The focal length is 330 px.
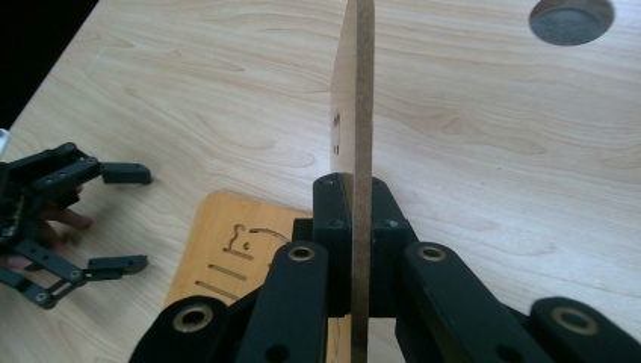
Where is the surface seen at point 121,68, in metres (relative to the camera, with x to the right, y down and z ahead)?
(-0.237, -0.134, 0.390)

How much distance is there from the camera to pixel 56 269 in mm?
234

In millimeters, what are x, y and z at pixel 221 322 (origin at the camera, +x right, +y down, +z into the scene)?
(-17, 25, 57)

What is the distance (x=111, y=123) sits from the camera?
14.27 inches

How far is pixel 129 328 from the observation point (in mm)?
267

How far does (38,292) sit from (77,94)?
0.276 metres

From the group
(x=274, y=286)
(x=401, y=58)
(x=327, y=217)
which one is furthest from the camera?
(x=401, y=58)

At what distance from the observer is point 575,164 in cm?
20.0

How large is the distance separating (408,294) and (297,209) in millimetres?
183

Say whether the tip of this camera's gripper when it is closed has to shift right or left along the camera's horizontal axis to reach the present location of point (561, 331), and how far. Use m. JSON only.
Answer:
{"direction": "right", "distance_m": 0.031}

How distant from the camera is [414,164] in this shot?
234 millimetres

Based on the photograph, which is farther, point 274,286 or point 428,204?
point 428,204

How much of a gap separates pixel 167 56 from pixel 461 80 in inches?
12.27

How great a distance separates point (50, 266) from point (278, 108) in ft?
0.686

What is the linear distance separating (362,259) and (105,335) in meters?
0.297

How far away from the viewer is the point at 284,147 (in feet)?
0.902

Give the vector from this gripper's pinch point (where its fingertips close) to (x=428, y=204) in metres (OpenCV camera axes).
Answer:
(0.064, 0.009, 0.109)

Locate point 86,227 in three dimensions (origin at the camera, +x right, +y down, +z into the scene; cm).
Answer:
(-22.7, 4.5, 31.8)

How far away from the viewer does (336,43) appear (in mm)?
294

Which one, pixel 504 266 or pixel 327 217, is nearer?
pixel 327 217

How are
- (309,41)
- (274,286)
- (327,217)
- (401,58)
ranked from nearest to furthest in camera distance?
(274,286)
(327,217)
(401,58)
(309,41)

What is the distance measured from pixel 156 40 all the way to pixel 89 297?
0.941 ft

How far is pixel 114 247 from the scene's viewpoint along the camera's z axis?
30.1cm

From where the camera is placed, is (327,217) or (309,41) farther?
(309,41)

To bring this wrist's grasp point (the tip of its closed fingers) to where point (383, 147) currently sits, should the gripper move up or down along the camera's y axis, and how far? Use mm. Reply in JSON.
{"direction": "up", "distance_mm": 32}

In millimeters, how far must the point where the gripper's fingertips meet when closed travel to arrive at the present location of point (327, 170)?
143

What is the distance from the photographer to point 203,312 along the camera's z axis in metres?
0.059
